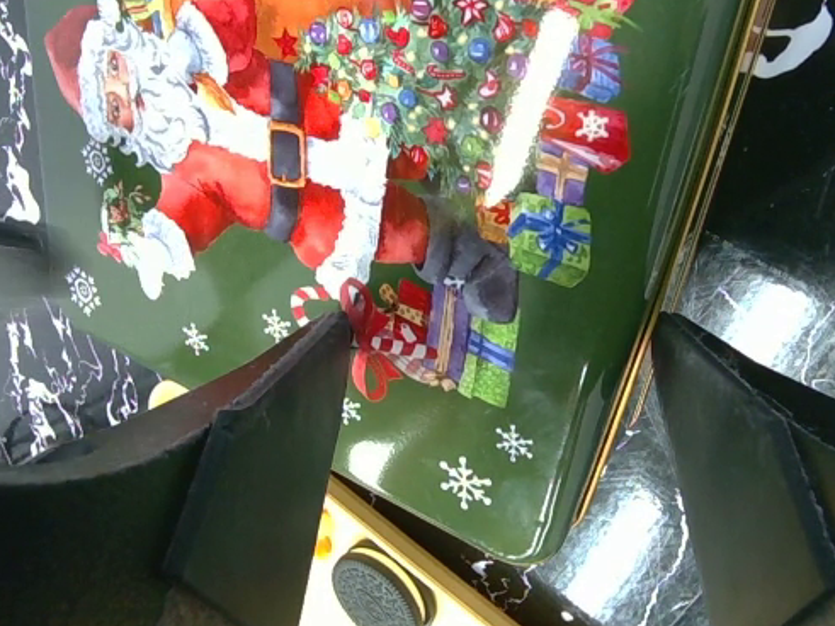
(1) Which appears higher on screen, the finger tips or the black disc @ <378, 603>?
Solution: the finger tips
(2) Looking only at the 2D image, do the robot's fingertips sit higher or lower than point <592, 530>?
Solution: higher
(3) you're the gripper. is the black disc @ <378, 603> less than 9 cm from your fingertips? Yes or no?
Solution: no
